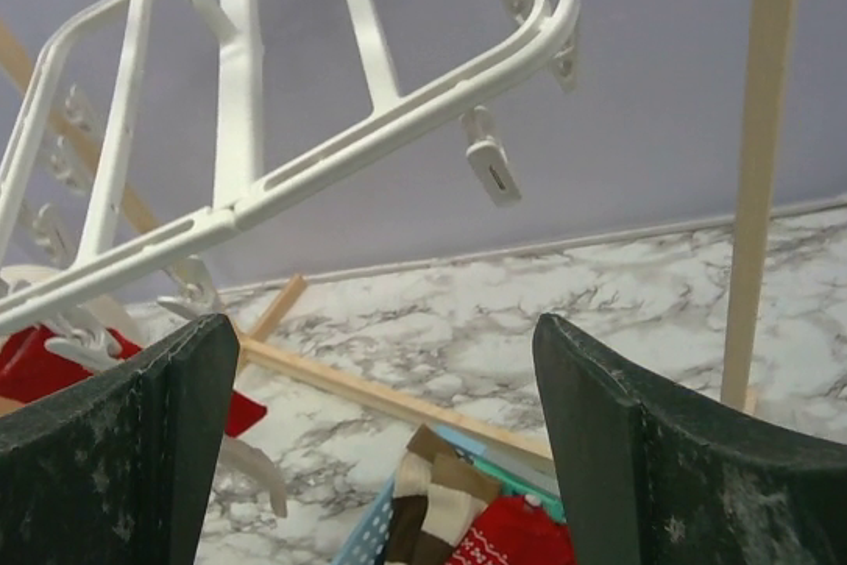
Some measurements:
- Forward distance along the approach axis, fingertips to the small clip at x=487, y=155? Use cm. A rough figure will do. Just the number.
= 13
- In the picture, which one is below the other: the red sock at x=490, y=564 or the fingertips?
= The red sock at x=490, y=564
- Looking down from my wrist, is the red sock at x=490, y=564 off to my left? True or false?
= False
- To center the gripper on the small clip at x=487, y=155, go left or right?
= right
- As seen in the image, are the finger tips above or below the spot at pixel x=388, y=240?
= Below
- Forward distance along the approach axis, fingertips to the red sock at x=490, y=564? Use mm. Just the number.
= 45
